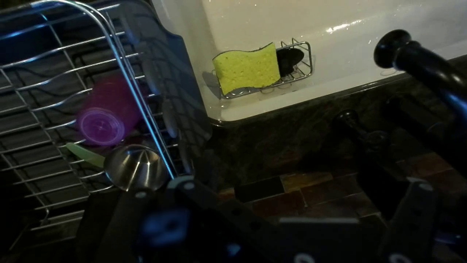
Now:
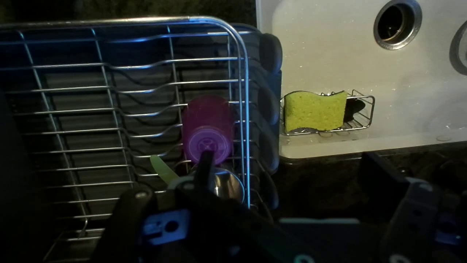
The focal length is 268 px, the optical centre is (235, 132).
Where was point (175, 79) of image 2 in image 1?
[72, 66]
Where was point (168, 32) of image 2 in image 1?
[44, 20]
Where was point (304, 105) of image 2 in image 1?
[232, 65]
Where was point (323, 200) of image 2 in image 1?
[272, 155]
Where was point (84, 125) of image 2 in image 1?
[10, 125]
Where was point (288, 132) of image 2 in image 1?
[227, 95]
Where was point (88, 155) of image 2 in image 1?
[26, 152]
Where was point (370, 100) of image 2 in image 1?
[305, 46]
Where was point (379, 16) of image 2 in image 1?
out of view
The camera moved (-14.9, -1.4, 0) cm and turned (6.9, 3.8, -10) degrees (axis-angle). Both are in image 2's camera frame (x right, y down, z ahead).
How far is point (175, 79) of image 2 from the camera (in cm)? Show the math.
Match in image 1: (72, 66)
Lens distortion: small
Without the rotation = (72, 66) rotated by (-6.9, -3.8, 10) degrees = (63, 68)
Disparity in x = 63 - 175 = -112 px
Pixels from centre = 63 - 235 = -172 px
Depth = (focal length * move right - pixels from centre * move ahead) / disparity = (268 * (-14.9) - (-172) * 0) / (-112) = (-3993.2 - 0) / (-112) = -3993.2 / (-112) = 35.7 cm
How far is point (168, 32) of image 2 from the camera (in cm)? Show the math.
Match in image 1: (44, 20)
Lens distortion: small
Without the rotation = (44, 20) rotated by (-6.9, -3.8, 10) degrees = (46, 20)
Disparity in x = 46 - 168 = -122 px
Pixels from centre = 46 - 235 = -189 px
Depth = (focal length * move right - pixels from centre * move ahead) / disparity = (268 * (-14.9) - (-189) * 0) / (-122) = (-3993.2 - 0) / (-122) = -3993.2 / (-122) = 32.7 cm
